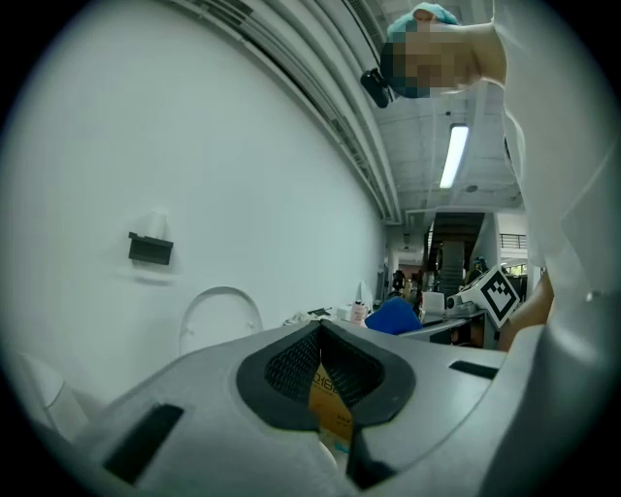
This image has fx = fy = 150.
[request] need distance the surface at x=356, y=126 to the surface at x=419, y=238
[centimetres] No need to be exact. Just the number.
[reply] 345
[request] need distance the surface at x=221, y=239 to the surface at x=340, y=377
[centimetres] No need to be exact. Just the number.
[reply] 74
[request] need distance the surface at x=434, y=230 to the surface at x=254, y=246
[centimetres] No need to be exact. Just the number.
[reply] 410
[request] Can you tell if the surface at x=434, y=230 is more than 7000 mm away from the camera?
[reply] Nope
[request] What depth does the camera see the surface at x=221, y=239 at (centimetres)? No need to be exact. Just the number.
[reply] 64
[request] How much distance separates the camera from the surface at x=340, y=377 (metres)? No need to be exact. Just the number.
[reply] 0.07
